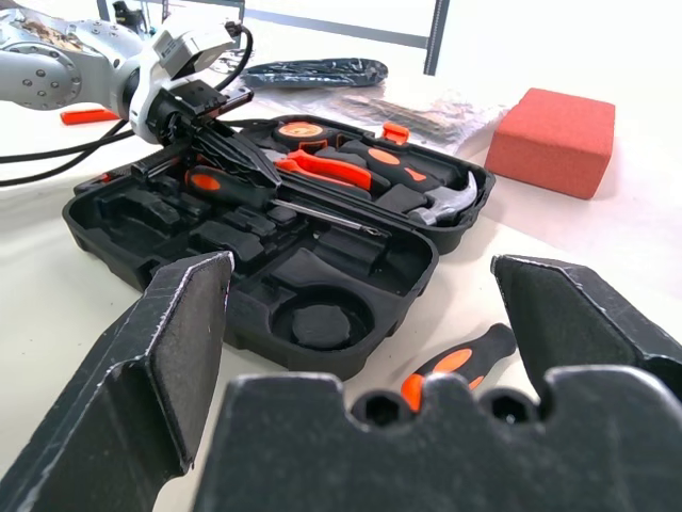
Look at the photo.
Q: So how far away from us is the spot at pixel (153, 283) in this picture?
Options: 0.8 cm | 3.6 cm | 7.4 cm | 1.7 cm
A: 7.4 cm
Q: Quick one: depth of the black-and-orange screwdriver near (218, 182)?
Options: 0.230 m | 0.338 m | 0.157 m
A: 0.338 m
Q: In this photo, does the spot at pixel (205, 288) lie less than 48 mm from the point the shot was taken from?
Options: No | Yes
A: No
